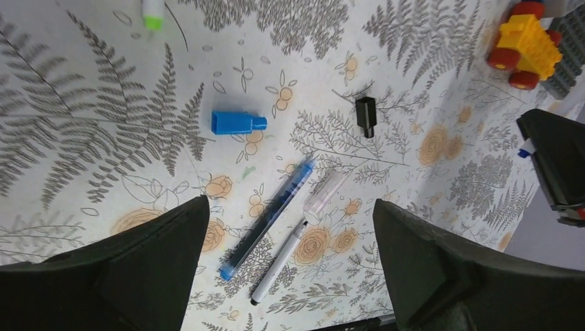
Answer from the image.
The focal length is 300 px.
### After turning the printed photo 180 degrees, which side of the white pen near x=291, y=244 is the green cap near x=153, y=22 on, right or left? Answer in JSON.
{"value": "right"}

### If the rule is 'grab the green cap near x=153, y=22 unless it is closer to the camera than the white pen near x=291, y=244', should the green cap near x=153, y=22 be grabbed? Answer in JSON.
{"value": "no"}

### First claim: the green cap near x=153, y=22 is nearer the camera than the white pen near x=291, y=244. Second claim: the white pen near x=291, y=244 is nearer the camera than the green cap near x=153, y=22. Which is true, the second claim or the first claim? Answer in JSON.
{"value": "the first claim"}

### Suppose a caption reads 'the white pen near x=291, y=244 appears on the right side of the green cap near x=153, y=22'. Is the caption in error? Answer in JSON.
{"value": "no"}

